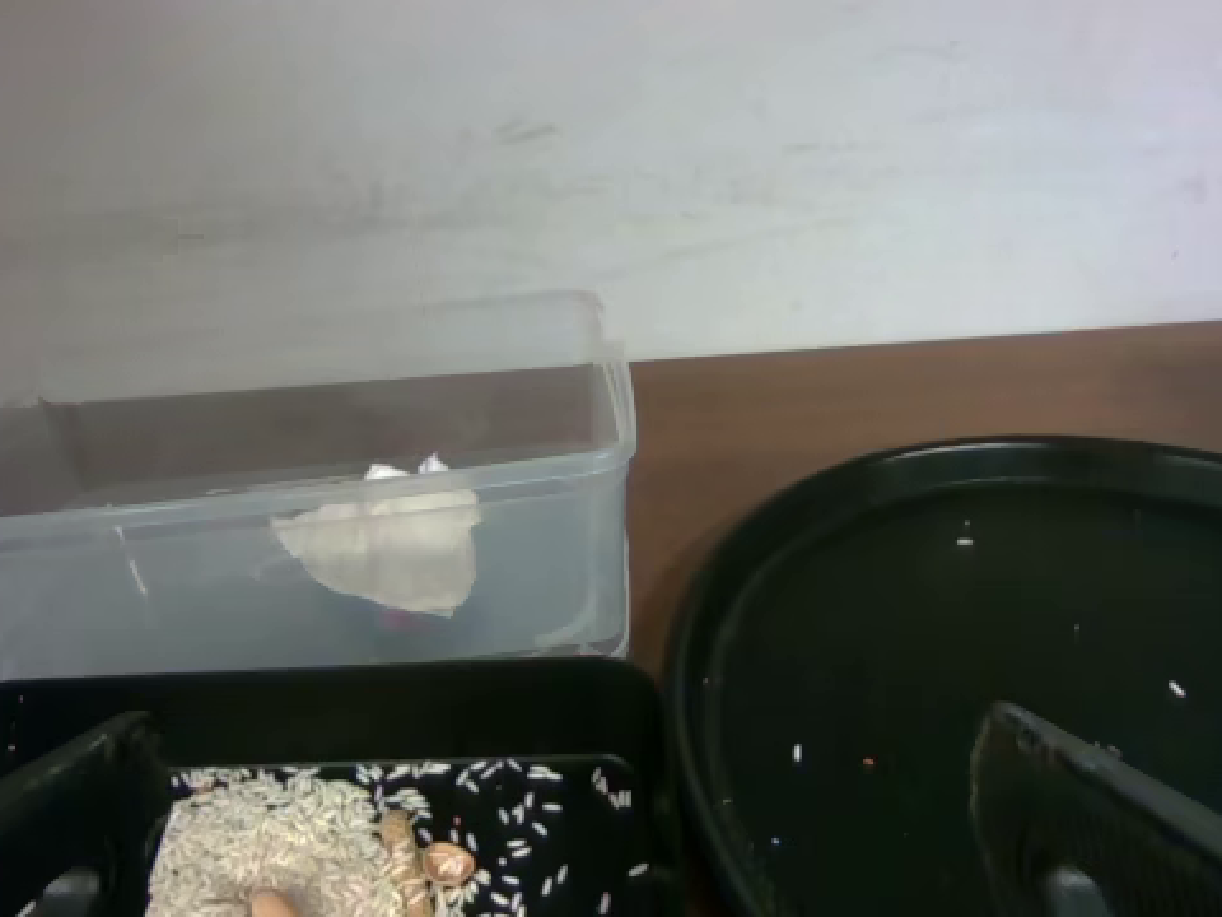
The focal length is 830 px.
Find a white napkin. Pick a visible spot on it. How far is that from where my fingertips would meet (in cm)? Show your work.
Where the fingertips would meet: pixel (568, 753), depth: about 9.5 cm
White napkin: pixel (388, 548), depth: about 30.4 cm
Ahead = object depth - fingertip depth = 30.4 - 9.5 = 20.9 cm
Right of the fingertips: about -6.8 cm
Down from the fingertips: about -0.1 cm
Total distance = sqrt(ahead^2 + right^2 + down^2) = sqrt(20.9^2 + (-6.8)^2 + (-0.1)^2) = 22.0 cm
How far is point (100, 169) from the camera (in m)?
0.562
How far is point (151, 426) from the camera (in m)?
0.533
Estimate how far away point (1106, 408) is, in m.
0.502
